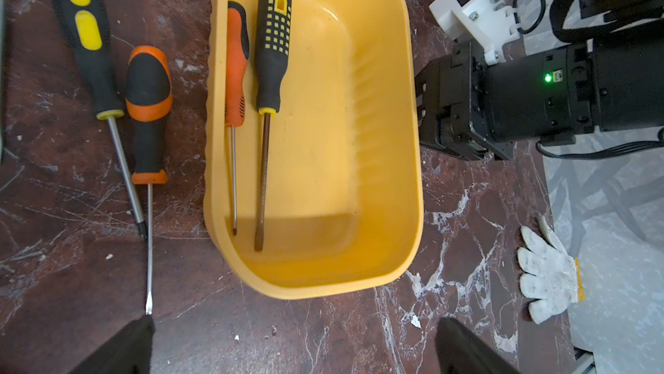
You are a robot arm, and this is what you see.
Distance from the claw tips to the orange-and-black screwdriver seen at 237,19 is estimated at 0.190 meters.
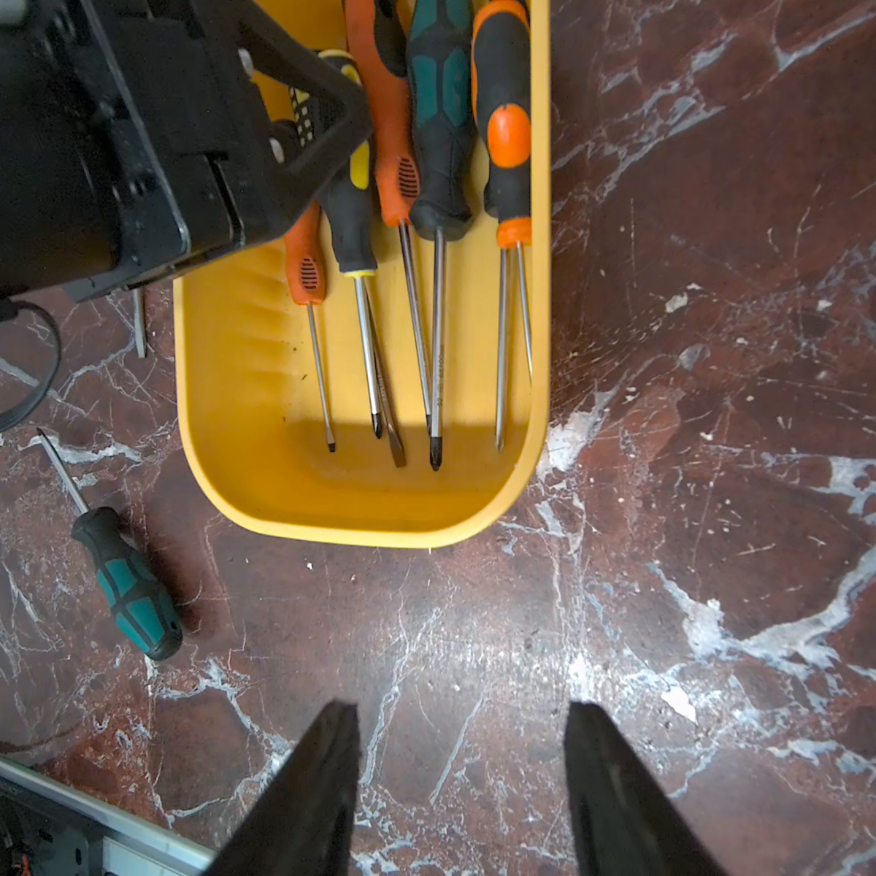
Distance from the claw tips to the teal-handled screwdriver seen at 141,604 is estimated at 0.275 meters.
